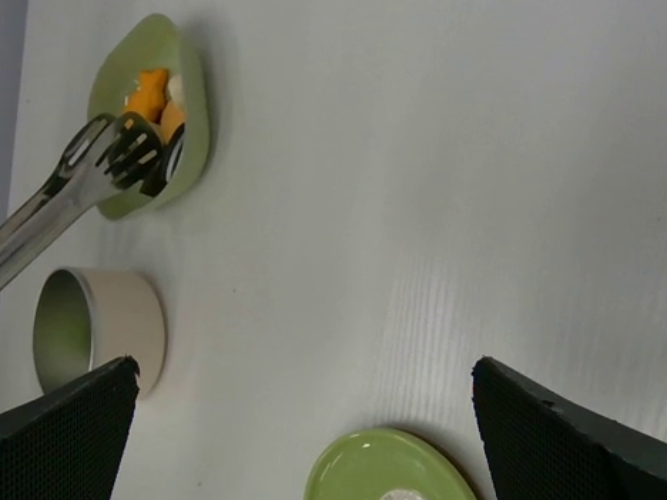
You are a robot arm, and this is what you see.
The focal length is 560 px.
Pixel (519, 111) vs the food at (151, 94): is the first one nearer the camera? (yes/no) Answer: Yes.
I'm trying to tell which is farther from the camera, pixel (349, 485) or pixel (490, 412). Answer: That's pixel (349, 485).
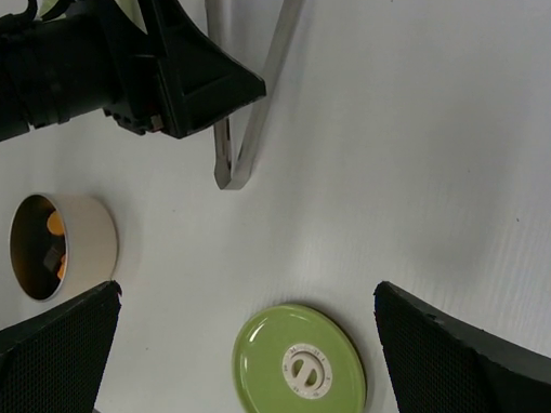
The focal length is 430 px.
Pixel (327, 229) vs pixel (23, 344): is the first one nearer the camera? (yes/no) Answer: No.
I'm trying to tell which is farther from the camera, pixel (159, 374) or pixel (312, 51). Answer: That's pixel (159, 374).
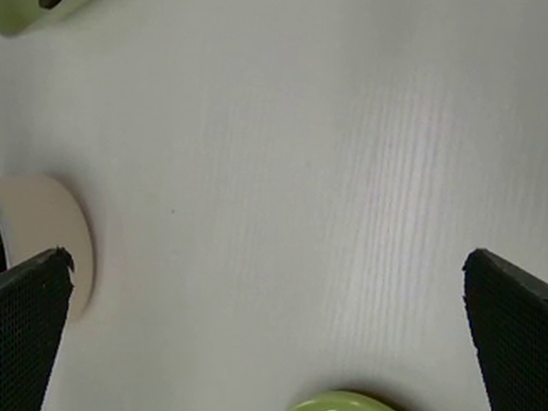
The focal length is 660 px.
Pixel (27, 291) vs pixel (132, 376): is the first one nearer the camera? (yes/no) Answer: Yes.
I'm trying to tell which is farther from the camera, pixel (341, 99) or pixel (476, 261). Answer: That's pixel (341, 99).
